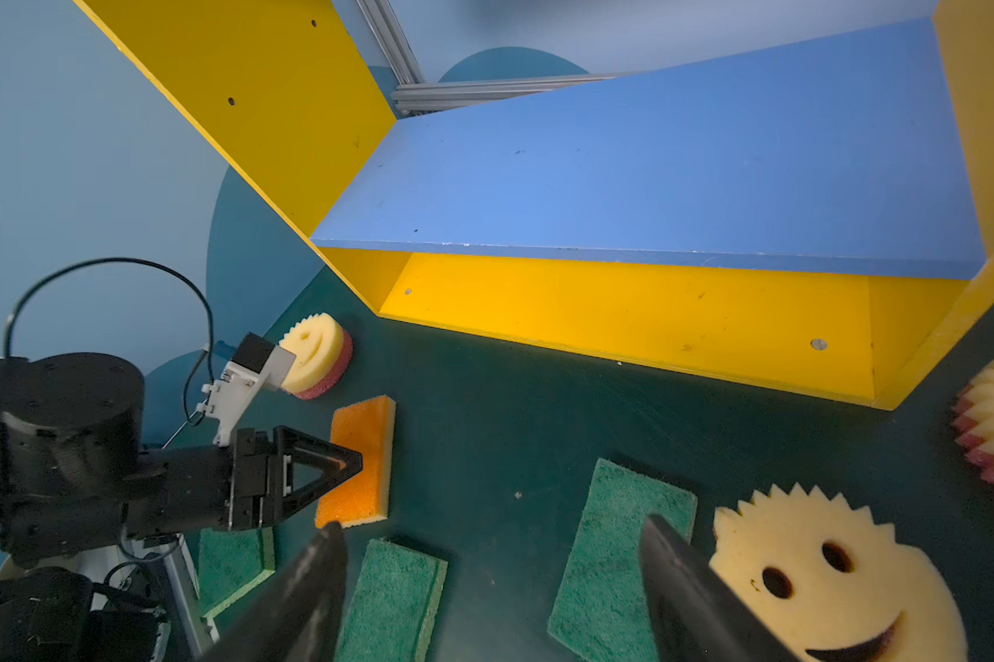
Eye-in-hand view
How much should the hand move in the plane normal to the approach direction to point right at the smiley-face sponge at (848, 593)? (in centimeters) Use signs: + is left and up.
-19.1, -12.6
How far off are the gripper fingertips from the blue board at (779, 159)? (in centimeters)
27.1
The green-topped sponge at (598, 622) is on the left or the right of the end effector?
right
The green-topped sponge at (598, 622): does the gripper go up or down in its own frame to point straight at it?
down
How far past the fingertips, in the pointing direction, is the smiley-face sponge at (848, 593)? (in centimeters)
5.6
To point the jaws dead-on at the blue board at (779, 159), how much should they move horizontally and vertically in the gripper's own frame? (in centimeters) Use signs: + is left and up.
-18.4, 6.0
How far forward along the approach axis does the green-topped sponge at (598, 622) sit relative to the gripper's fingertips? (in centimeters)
7.6
